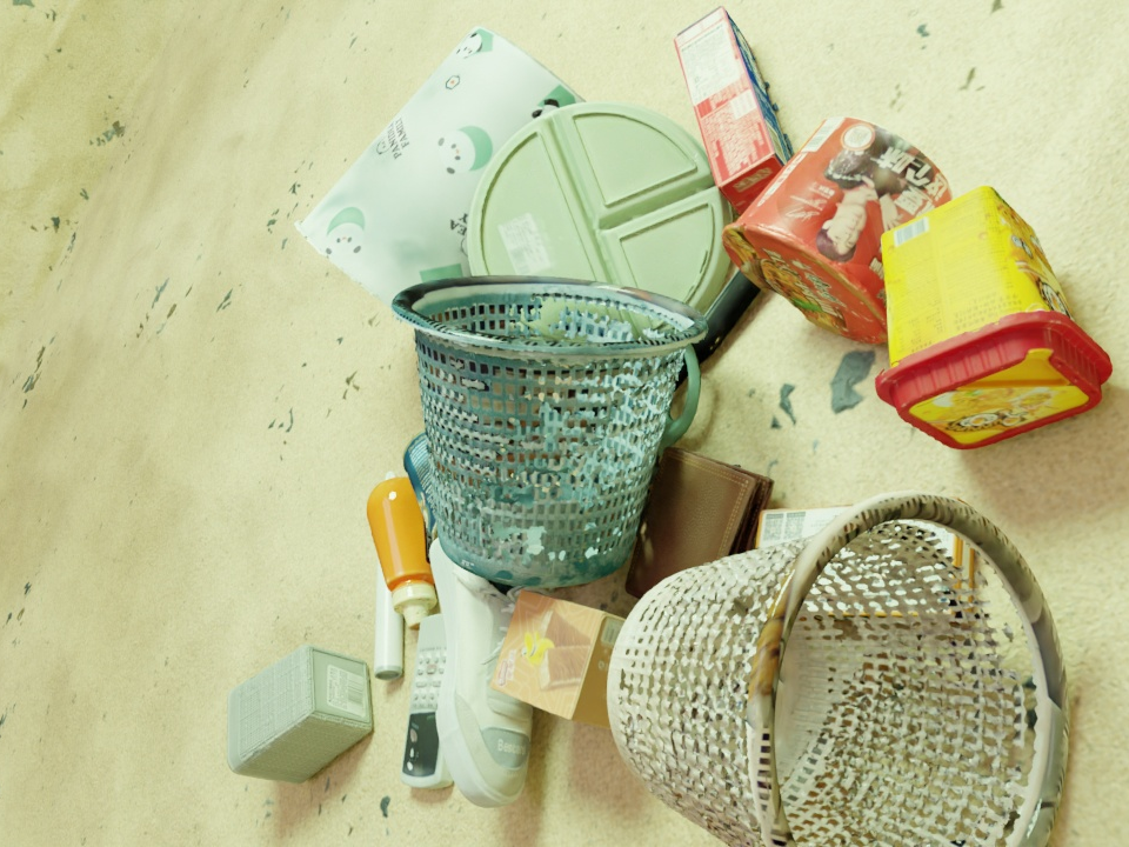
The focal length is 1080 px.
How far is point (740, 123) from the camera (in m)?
0.894
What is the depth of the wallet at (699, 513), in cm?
80.3
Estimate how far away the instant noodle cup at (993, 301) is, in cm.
65.3
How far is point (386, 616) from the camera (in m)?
1.055
